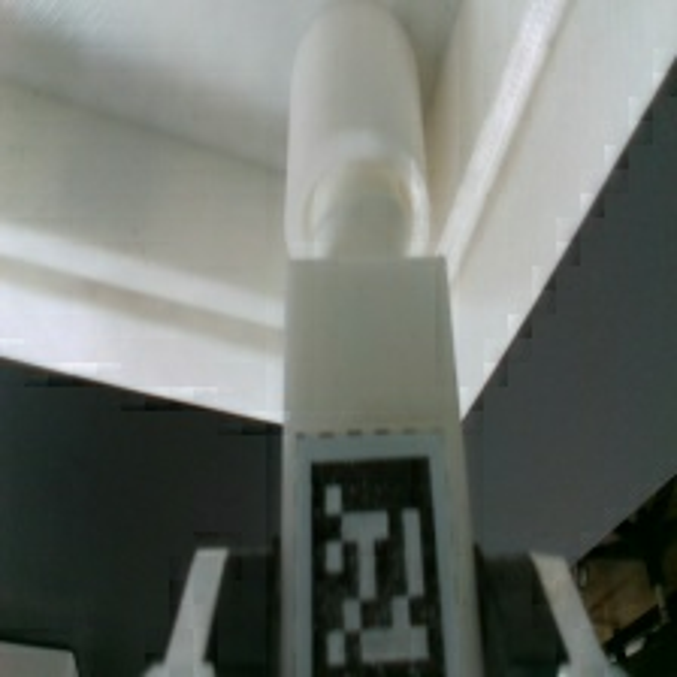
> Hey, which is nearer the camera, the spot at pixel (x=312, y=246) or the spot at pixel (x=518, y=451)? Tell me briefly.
Closer: the spot at pixel (x=312, y=246)
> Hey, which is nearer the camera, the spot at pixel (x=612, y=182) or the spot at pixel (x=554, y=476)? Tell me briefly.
Closer: the spot at pixel (x=612, y=182)
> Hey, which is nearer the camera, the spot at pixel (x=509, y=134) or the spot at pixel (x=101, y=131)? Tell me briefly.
Closer: the spot at pixel (x=509, y=134)
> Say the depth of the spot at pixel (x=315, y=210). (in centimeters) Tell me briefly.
It's 10.5 cm away.
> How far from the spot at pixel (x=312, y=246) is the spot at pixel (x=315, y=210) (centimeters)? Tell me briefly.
Looks like 0.5 cm.
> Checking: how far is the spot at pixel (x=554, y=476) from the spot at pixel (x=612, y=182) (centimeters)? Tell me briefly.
About 11.0 cm.
